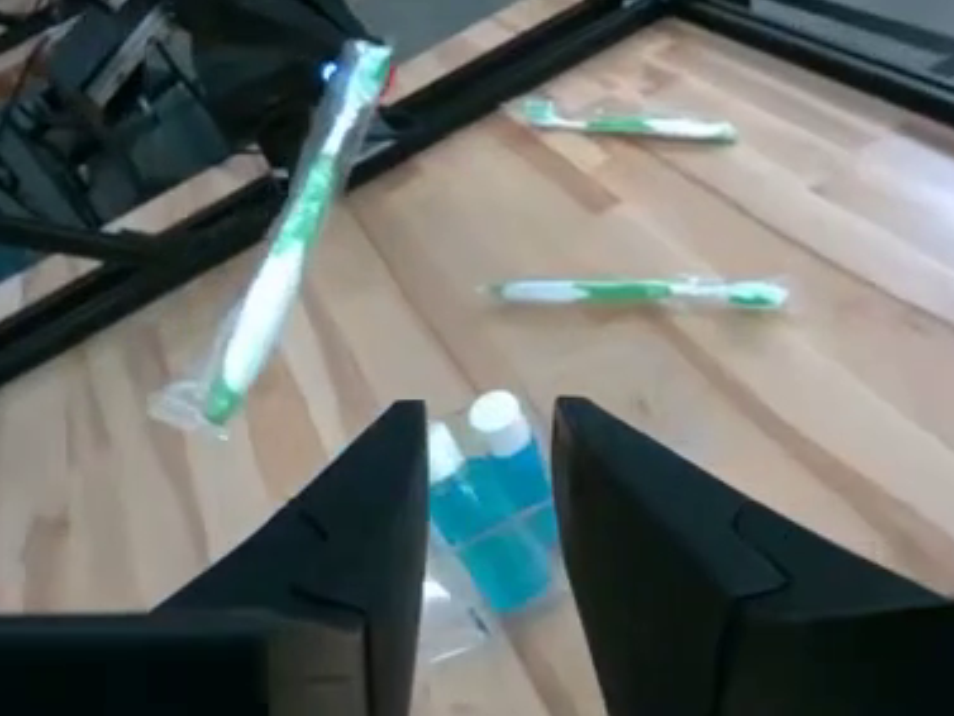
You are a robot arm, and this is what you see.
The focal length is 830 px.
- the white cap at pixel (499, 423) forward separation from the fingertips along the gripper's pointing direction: 21.7 centimeters
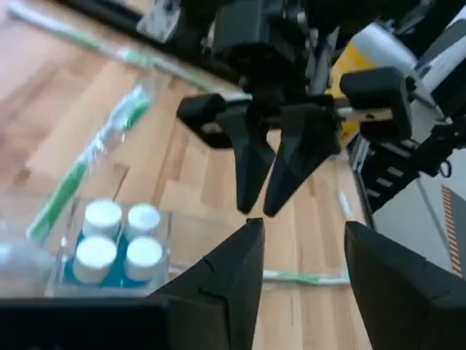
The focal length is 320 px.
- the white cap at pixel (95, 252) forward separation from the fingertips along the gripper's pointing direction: 6.9 centimeters
